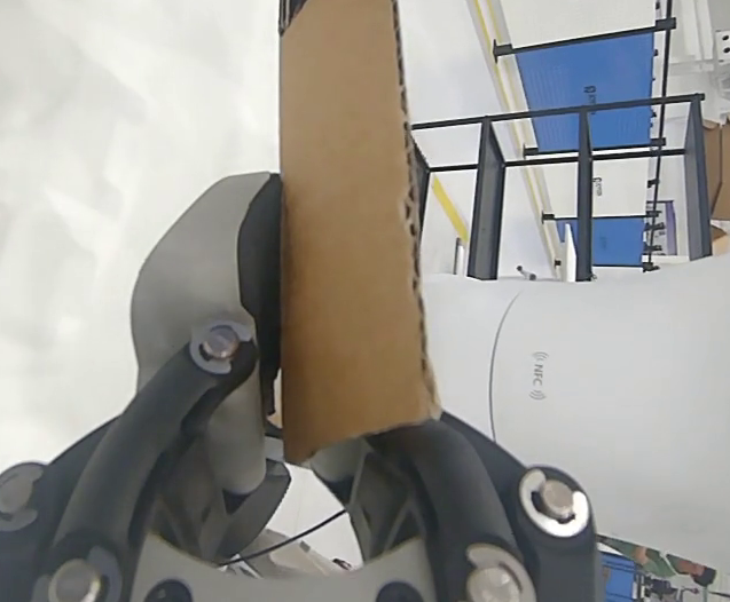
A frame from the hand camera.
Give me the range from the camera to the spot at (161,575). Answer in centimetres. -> 6.4 cm
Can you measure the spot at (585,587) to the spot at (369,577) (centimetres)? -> 2.6 cm
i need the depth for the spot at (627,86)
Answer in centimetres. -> 350.2 cm
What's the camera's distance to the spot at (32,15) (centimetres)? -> 23.2 cm
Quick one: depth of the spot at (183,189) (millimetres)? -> 353 mm
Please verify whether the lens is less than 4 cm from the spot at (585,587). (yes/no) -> no
